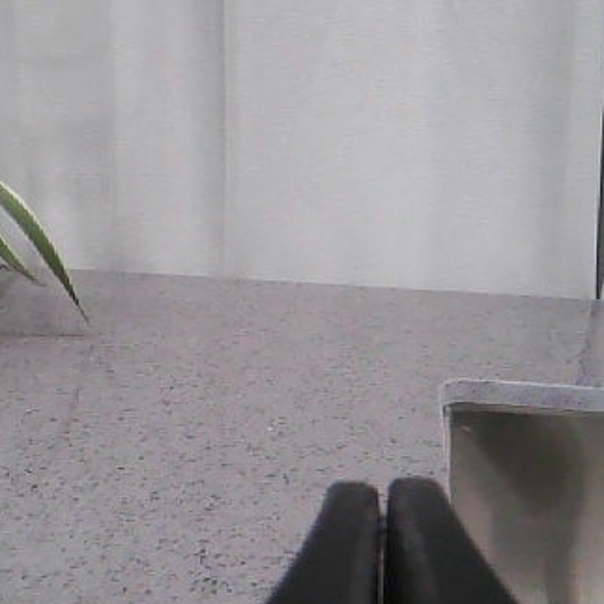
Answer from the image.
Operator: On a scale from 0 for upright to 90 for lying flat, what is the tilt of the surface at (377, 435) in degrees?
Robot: 90°
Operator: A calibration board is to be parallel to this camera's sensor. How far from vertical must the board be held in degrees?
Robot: 18°
